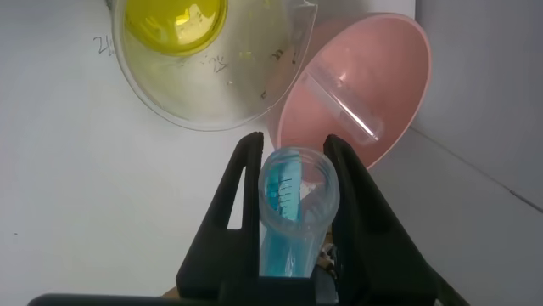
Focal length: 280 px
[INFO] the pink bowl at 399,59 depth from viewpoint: 23.9 cm
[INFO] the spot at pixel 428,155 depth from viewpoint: 40.9 cm
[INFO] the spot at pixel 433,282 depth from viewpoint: 6.5 cm
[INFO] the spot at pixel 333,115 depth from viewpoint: 28.7 cm
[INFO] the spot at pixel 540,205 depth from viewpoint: 29.4 cm
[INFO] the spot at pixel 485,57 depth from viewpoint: 24.9 cm
